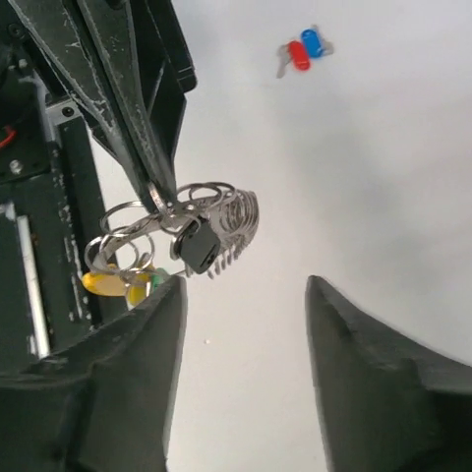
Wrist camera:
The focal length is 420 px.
**Question:** How far laterally do the gripper fingers have to travel to be aligned with the key at (198, 240)? No need to be exact.
**Answer:** Should be 2 cm left.

**Question:** Depth to the key at (198, 240), please. No need to be exact.
**Answer:** Roughly 18 cm.

